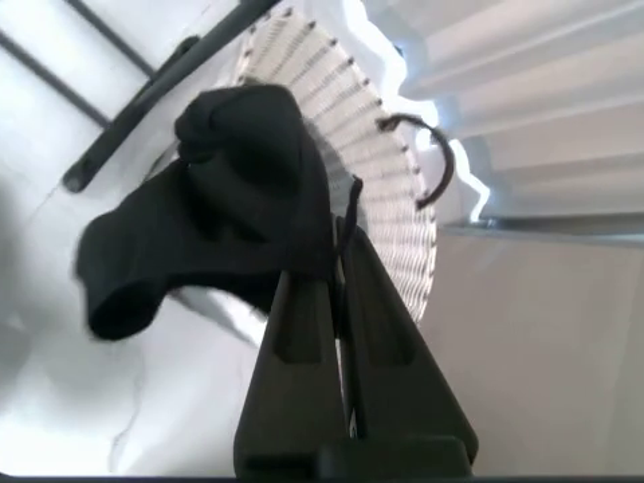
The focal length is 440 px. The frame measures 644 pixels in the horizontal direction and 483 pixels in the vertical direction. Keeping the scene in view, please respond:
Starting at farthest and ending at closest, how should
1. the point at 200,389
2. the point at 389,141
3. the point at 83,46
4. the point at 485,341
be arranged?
the point at 485,341 → the point at 200,389 → the point at 83,46 → the point at 389,141

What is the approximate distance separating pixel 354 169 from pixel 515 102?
0.63 meters

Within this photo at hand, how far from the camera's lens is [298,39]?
569 millimetres

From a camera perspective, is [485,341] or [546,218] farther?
[546,218]

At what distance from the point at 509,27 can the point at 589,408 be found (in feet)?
2.72

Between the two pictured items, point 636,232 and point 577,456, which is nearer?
point 577,456

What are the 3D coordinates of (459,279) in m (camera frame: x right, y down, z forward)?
(0.391, 0.109, 1.276)

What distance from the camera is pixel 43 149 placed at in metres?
0.71

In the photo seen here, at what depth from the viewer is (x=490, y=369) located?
43.01 inches

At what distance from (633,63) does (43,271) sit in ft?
3.95

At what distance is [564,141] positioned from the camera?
115.3 cm

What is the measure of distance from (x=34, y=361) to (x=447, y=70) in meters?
1.12

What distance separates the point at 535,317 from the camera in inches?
43.41

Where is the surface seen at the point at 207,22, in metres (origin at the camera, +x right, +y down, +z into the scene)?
(-0.243, -0.465, 0.899)

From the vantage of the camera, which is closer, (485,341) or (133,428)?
(133,428)

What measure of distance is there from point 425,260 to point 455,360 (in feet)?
1.93

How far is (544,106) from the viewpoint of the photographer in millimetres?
1090

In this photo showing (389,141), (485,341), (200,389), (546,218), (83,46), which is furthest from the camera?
(546,218)

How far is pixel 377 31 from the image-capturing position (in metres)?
1.13

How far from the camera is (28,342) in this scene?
701 millimetres

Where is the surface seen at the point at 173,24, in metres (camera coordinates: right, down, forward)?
(-0.300, -0.439, 0.853)

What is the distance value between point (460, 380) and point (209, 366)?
626mm

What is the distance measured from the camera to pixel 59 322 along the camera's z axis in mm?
733
